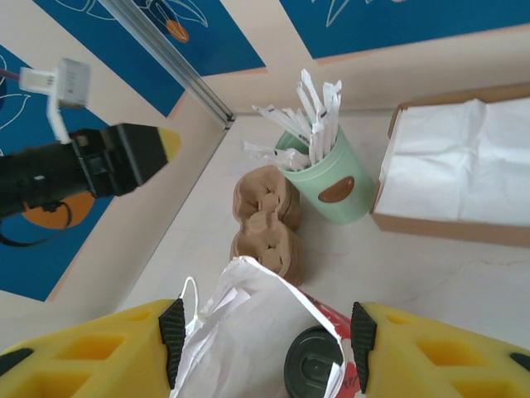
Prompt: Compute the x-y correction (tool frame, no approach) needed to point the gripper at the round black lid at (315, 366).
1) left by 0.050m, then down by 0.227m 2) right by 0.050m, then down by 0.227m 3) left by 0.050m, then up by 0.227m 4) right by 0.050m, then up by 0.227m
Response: 2)

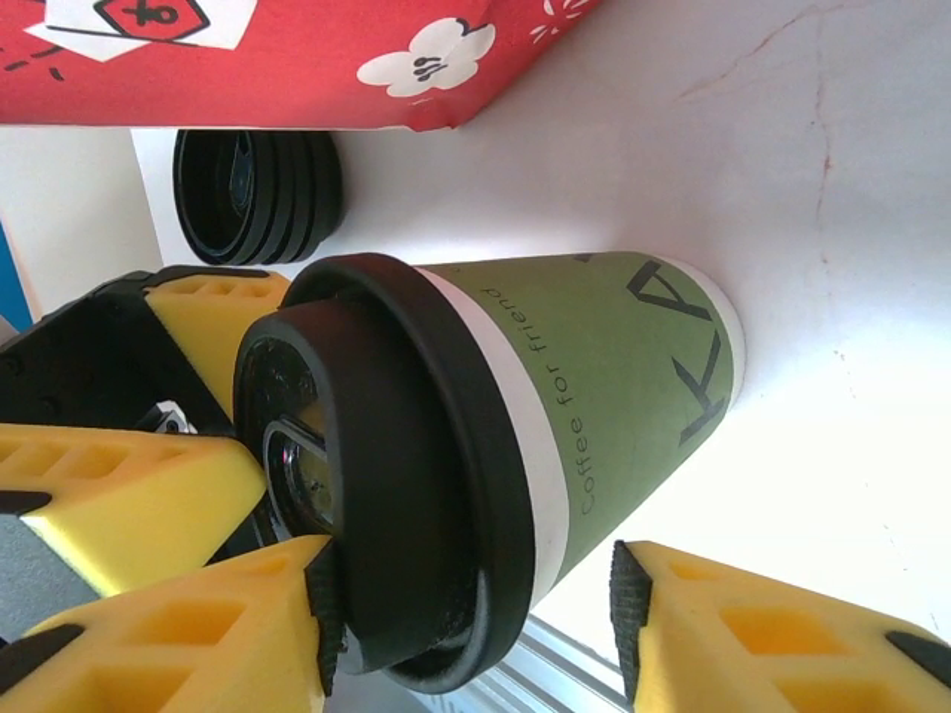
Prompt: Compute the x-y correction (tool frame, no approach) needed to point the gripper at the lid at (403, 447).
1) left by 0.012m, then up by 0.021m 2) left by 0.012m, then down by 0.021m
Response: 1)

